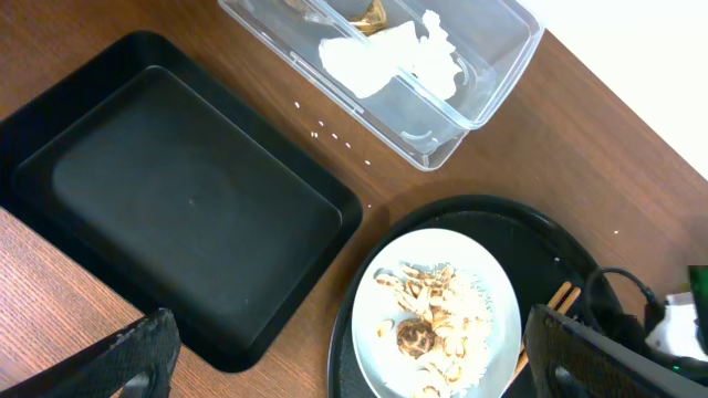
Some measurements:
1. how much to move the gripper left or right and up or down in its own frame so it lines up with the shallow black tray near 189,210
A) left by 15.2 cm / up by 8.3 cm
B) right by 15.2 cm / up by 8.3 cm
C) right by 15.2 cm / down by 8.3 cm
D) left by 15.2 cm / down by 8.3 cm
D)
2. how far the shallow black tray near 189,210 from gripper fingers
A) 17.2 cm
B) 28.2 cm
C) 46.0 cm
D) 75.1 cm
B)
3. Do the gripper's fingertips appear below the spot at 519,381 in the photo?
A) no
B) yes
A)
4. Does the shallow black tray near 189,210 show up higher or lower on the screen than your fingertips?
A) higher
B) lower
A)
